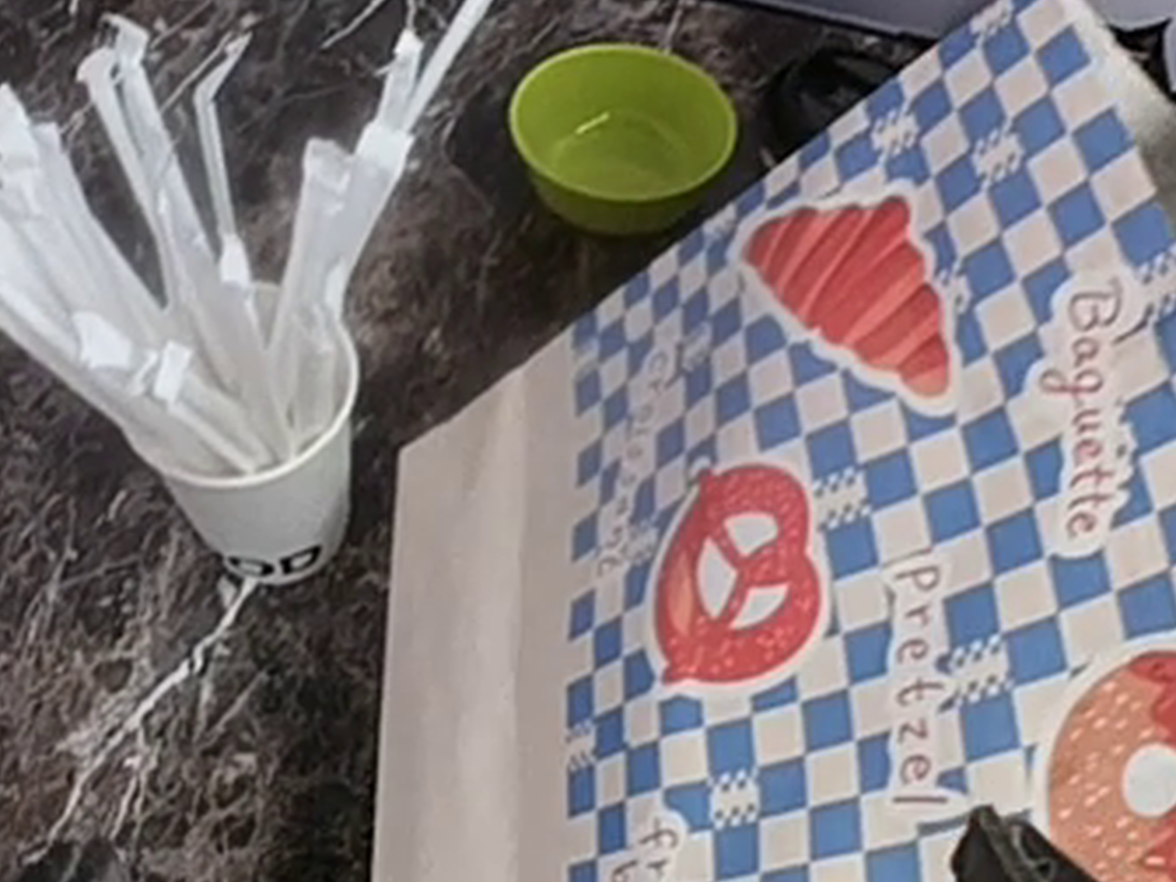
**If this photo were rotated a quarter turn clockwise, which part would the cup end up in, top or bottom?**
Top.

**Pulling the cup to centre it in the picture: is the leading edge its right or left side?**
Right.

